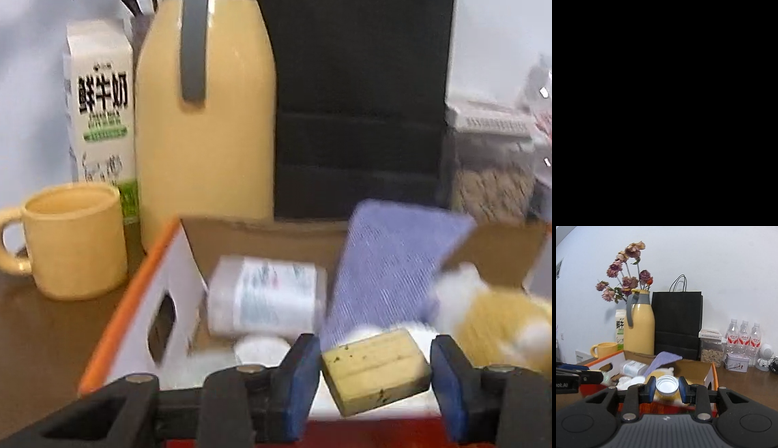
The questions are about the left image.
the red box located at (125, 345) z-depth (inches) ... 10.1
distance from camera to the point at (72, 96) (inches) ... 20.3
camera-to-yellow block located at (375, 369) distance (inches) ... 5.3
